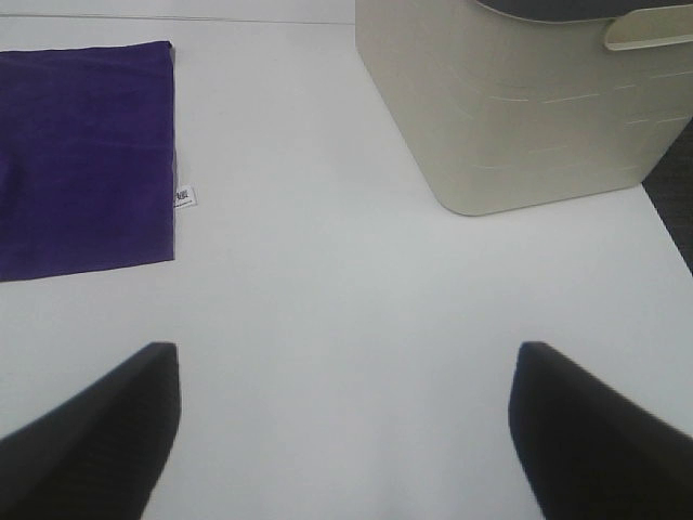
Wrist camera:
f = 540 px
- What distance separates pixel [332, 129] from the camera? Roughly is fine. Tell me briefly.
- The camera's distance to pixel [332, 129] comes out to 53 centimeters.
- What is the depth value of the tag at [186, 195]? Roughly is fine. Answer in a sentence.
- The camera is separated from the tag at [186, 195] by 47 centimeters.
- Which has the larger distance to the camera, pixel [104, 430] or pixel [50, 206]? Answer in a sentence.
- In this photo, of pixel [104, 430] and pixel [50, 206], the more distant one is pixel [50, 206].
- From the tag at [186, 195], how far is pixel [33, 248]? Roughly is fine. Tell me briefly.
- The tag at [186, 195] and pixel [33, 248] are 12 centimeters apart.
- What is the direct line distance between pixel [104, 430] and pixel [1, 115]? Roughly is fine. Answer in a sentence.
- Taking depth into account, pixel [104, 430] and pixel [1, 115] are 54 centimeters apart.
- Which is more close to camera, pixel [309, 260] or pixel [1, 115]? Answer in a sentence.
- Of pixel [309, 260] and pixel [1, 115], the one in front from the camera's view is pixel [309, 260].
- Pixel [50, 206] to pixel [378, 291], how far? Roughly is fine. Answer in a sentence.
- Measured point to point, pixel [50, 206] and pixel [378, 291] are 27 centimeters apart.
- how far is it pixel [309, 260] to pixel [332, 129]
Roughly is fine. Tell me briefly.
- Between pixel [309, 260] and pixel [332, 129], the distance is 16 centimeters.
